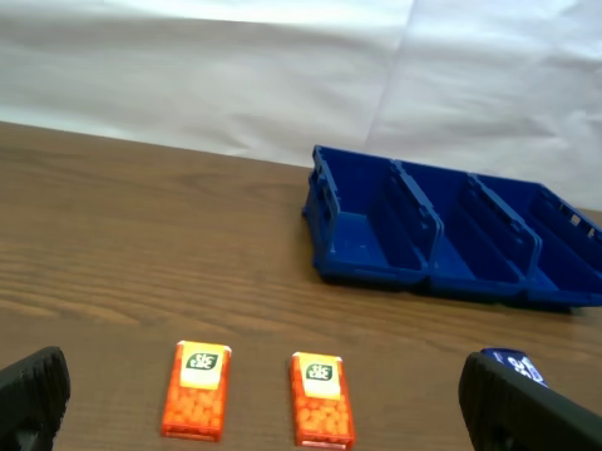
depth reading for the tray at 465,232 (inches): 19.6
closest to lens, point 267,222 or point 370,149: point 267,222
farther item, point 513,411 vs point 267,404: point 267,404
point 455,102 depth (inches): 23.7
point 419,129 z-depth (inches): 24.3
